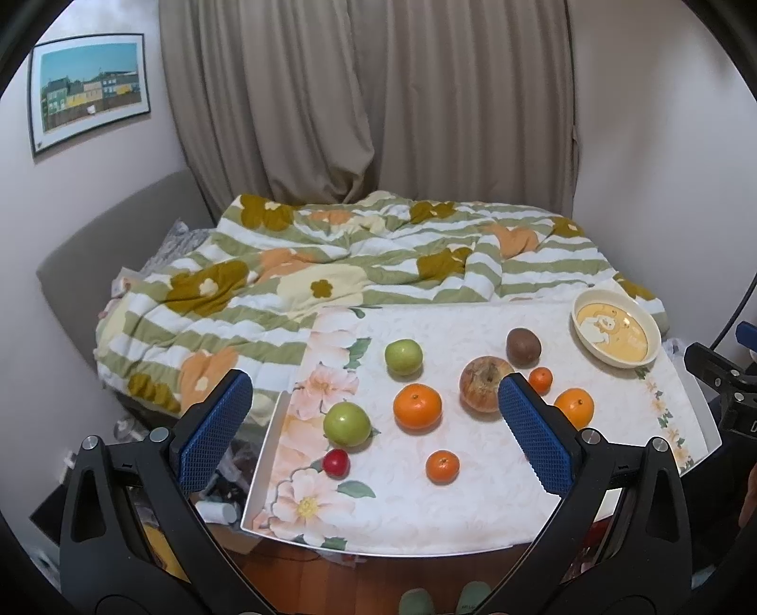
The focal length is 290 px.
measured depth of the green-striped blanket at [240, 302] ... 878 mm
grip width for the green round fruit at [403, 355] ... 51 mm
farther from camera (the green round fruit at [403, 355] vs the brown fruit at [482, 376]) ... The green round fruit
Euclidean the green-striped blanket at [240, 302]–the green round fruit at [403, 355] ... 692 mm
